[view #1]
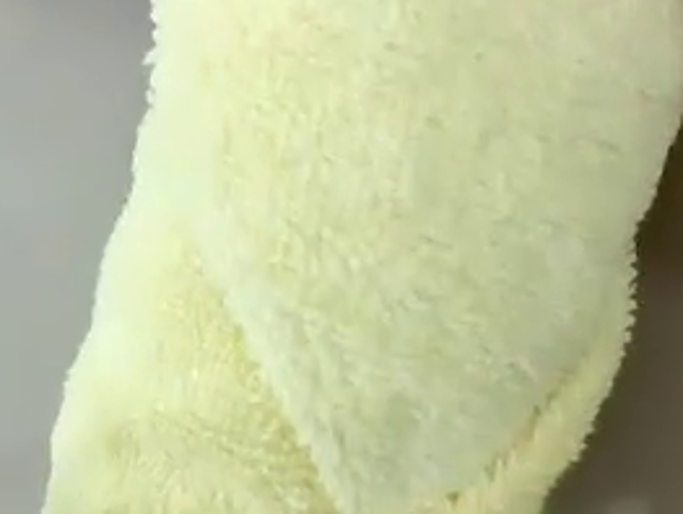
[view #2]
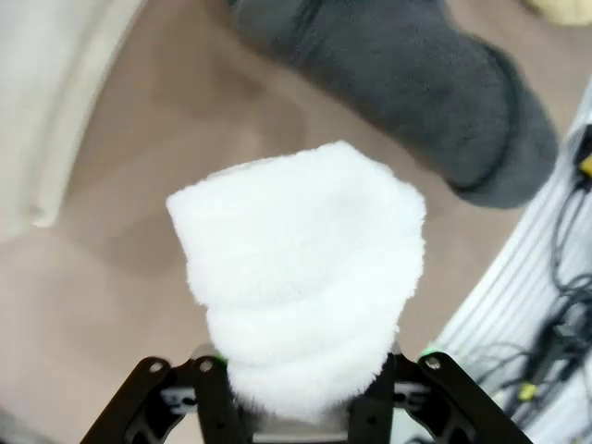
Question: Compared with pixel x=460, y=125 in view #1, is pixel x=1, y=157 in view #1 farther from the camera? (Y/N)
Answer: Y

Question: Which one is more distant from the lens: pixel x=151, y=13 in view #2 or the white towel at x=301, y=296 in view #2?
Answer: pixel x=151, y=13 in view #2

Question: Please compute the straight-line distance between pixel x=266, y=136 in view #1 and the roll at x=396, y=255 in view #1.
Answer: 0.9 inches

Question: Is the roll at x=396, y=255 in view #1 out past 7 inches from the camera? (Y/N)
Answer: N

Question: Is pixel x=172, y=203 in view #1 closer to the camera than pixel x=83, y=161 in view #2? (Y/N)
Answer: Y

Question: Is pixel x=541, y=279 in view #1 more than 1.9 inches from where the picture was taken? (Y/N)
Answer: Y

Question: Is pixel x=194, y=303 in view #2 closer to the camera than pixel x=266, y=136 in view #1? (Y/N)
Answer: N

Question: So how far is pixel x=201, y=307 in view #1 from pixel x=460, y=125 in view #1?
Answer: 1.7 inches

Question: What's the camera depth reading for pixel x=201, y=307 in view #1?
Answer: 5.0 inches

